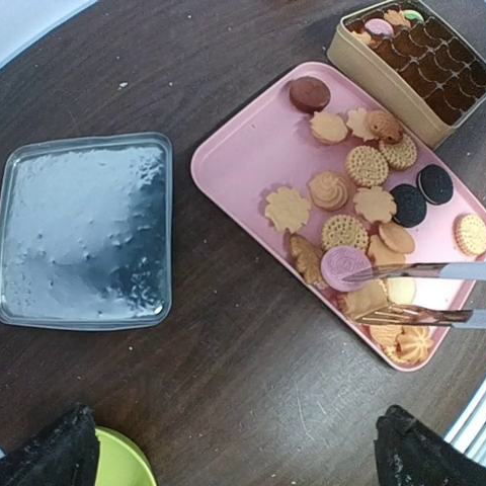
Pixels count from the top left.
<question>how far in front of the tool tip is the silver lid @ x=84, y=243, along the approach</question>
<answer>212 millimetres.</answer>
<question>how far in front of the tool tip is the gold tin @ x=377, y=76, along the approach</question>
<answer>314 millimetres.</answer>
<question>how far in front of the tool tip is the pink tray @ x=245, y=152, along the approach</question>
<answer>277 millimetres.</answer>
<question>How far must the end effector travel sideways and vertically to aim directly at the pink tray @ x=245, y=152?</question>
<answer>8 millimetres right; 43 millimetres up.</answer>
<question>Checking alignment with the silver lid @ x=84, y=243: does the arm go left or right?</question>
<answer>Left.</answer>
